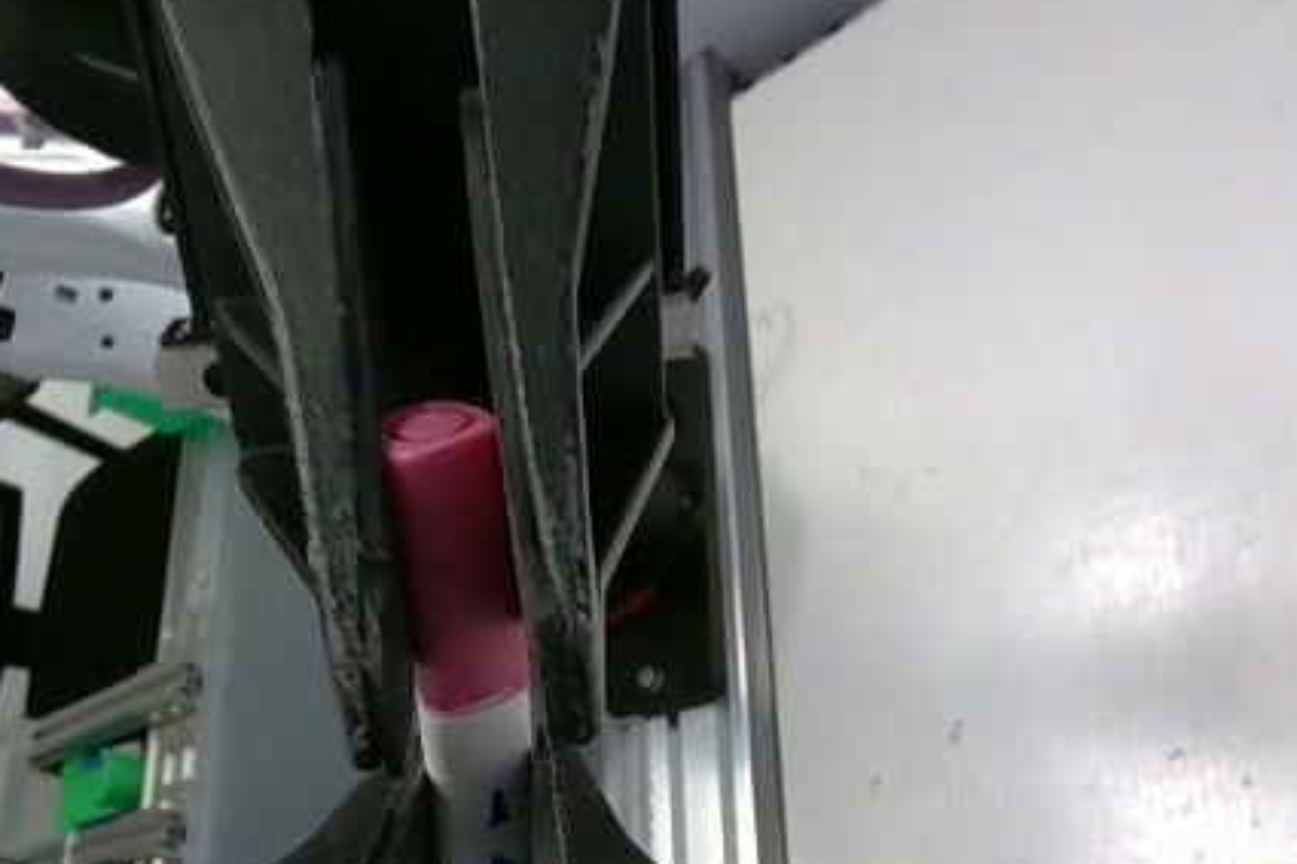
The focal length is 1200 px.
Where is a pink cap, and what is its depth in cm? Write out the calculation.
Location: (437, 447)
Edges: (435, 403), (478, 705)
Apparent size = √((478 − 435)² + (705 − 403)²) = 305 px
Real size ≈ 3.0 cm
Distance from the camera = focal length × real size / apparent size = 1200 × 3.0 / 305 = 11.8 cm
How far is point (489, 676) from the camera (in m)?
0.119
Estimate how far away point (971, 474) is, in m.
0.513
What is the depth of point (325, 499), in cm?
10.8
